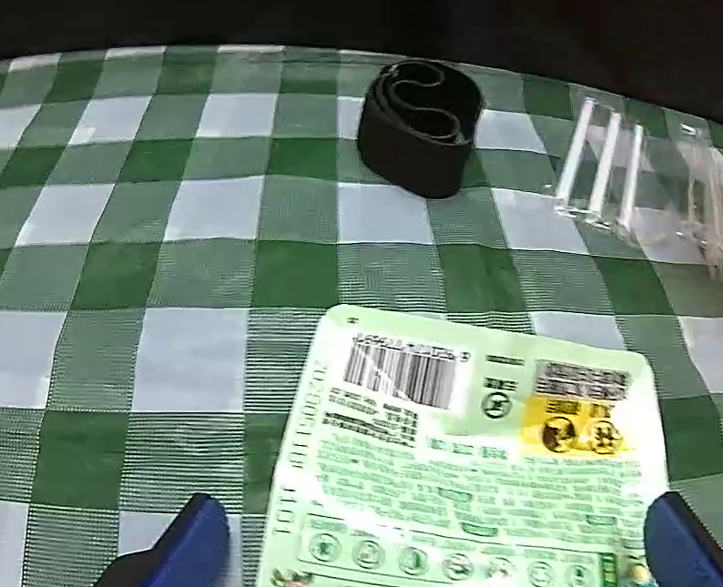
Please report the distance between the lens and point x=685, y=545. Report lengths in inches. about 3.3 in
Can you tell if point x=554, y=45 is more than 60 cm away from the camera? nope
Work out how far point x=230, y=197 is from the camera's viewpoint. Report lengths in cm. about 19.1 cm
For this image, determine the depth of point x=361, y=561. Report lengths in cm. about 11.1 cm
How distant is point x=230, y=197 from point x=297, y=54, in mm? about 100 mm
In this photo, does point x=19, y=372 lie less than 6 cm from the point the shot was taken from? nope
